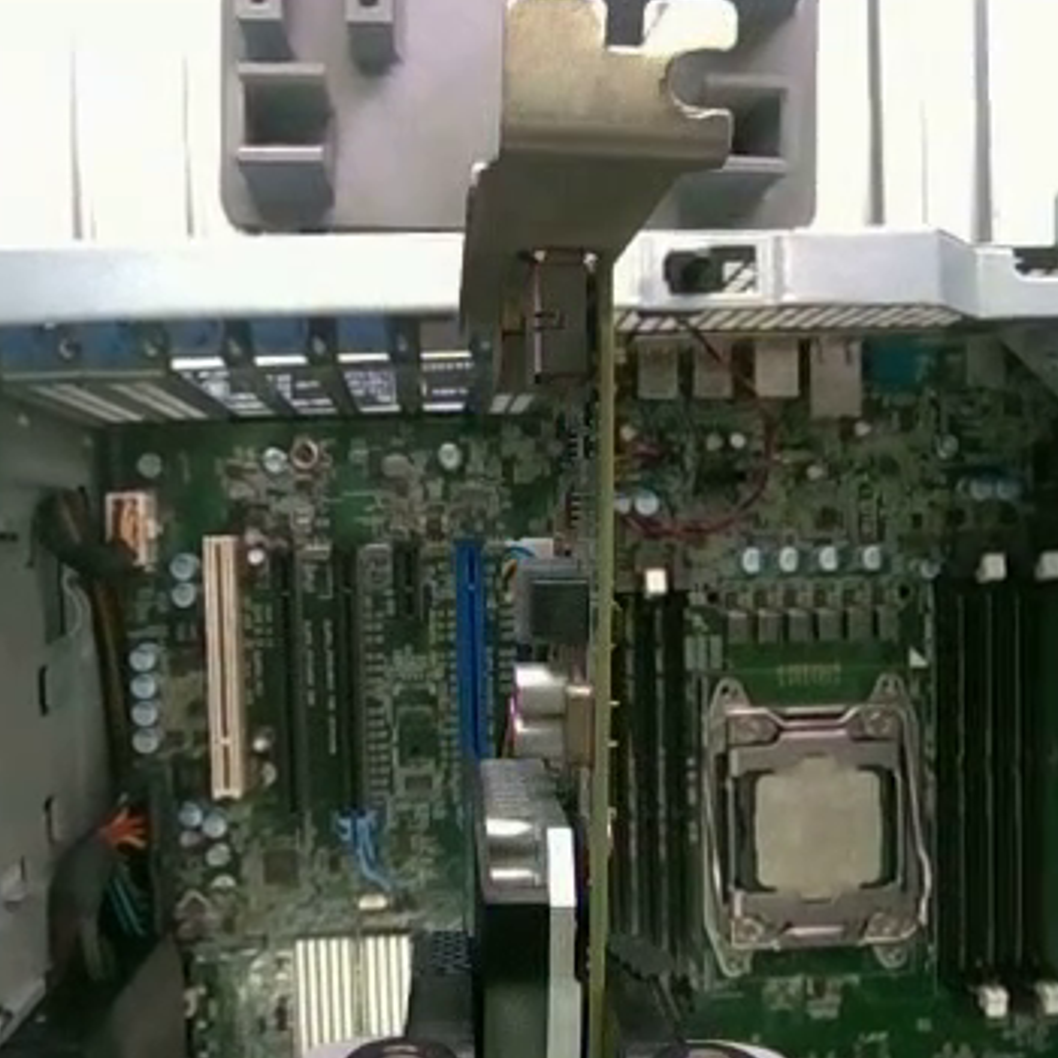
In the real world, how wide is the CPU socket? [m] 0.076
